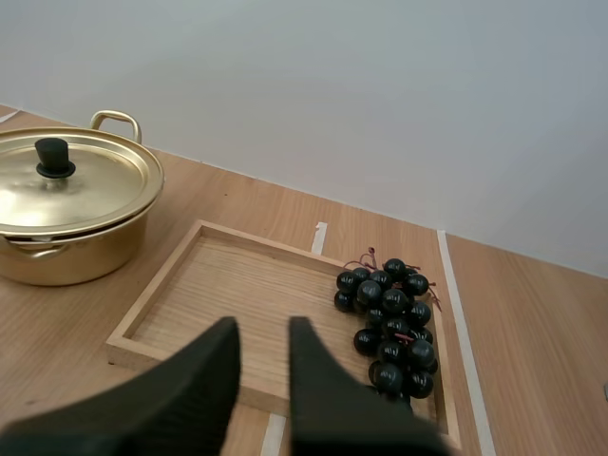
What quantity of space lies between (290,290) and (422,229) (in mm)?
243

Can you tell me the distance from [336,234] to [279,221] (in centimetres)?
7.2

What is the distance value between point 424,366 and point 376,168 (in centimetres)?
27.8

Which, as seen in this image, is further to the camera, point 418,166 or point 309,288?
point 418,166

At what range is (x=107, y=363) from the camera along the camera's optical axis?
0.272 meters

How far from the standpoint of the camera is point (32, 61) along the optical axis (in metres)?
0.473

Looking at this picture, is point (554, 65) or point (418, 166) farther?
point (418, 166)

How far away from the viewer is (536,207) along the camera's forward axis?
475mm

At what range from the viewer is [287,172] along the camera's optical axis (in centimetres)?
50.6

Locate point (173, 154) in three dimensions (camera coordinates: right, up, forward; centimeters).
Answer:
(-18.8, 10.9, 51.9)

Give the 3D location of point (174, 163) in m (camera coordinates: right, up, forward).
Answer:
(-0.180, 0.093, 0.501)

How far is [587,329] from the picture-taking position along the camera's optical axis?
426mm

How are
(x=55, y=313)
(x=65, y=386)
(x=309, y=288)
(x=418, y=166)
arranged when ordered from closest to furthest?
(x=65, y=386), (x=55, y=313), (x=309, y=288), (x=418, y=166)

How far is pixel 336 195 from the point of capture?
0.513 meters

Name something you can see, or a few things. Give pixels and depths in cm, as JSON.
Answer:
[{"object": "tray", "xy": [219, 284], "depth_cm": 34.4}, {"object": "pot", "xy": [67, 204], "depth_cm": 28.7}]

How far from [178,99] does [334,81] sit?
203mm

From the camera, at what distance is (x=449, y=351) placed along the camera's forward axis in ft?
1.162

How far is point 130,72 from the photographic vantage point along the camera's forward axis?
45.9cm
